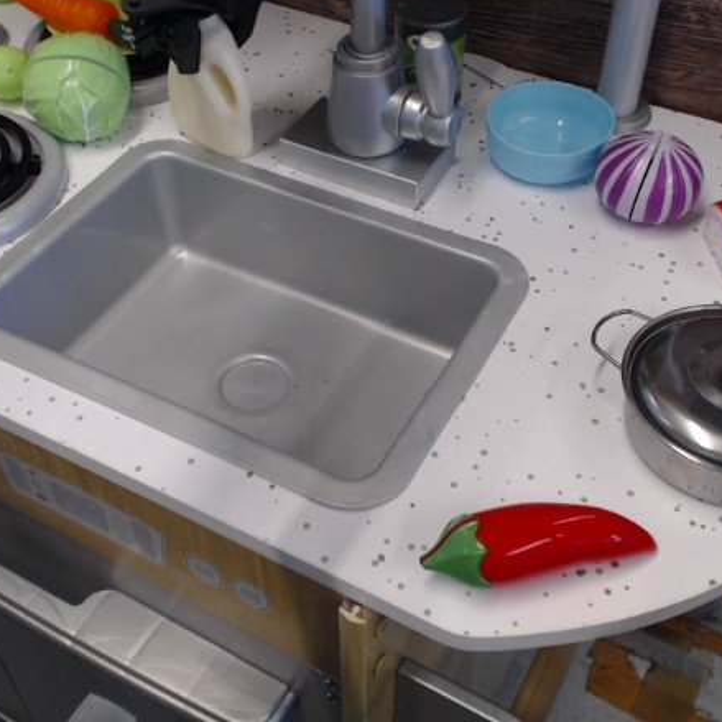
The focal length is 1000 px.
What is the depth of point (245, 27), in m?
0.56
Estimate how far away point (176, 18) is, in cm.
50.4
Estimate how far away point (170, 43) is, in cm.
51.9
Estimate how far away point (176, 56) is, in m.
0.53
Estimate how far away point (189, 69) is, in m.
0.55
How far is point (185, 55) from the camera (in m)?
0.53
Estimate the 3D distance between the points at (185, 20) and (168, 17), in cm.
0.8
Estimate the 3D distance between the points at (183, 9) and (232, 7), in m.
0.04
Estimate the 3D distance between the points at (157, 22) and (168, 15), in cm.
0.7
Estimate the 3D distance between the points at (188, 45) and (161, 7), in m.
0.04
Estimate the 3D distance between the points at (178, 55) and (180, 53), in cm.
0.2
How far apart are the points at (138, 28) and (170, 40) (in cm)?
2.0
